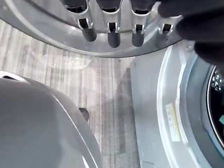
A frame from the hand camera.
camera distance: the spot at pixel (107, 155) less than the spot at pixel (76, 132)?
no
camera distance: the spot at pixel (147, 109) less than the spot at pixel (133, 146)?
yes
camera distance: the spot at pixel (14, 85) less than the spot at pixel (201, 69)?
yes
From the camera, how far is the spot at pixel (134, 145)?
0.605 m.
